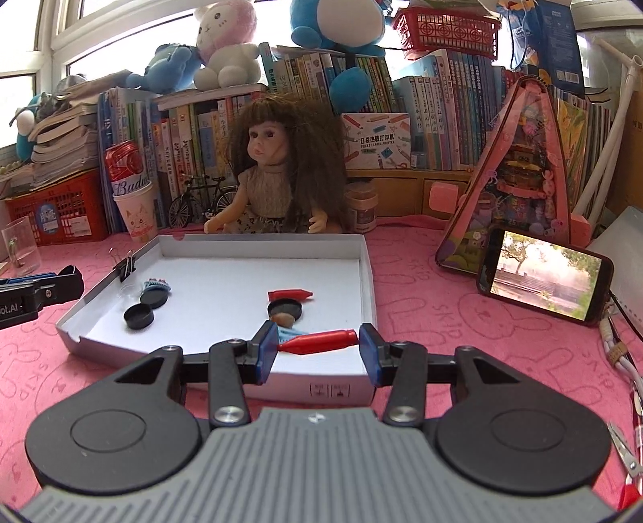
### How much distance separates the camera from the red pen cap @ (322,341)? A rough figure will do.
14 cm

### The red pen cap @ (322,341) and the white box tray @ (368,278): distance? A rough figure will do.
16 cm

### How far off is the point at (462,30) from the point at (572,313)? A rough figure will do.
51 cm

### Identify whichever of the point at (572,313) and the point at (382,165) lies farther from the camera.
the point at (382,165)

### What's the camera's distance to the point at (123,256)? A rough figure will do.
43 cm

